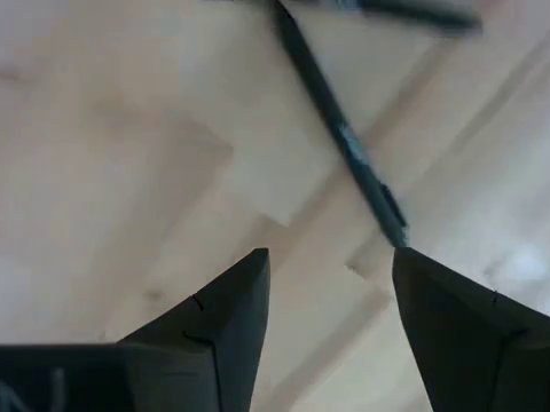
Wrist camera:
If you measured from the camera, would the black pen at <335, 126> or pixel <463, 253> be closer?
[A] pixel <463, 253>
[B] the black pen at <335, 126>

B

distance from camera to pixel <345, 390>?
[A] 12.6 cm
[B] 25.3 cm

B

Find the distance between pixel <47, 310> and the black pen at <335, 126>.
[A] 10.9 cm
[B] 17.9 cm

B

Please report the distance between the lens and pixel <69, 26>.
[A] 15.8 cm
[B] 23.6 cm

A

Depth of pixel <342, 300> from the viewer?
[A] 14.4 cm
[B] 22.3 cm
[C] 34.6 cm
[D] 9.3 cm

B

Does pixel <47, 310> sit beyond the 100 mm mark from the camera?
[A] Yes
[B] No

A

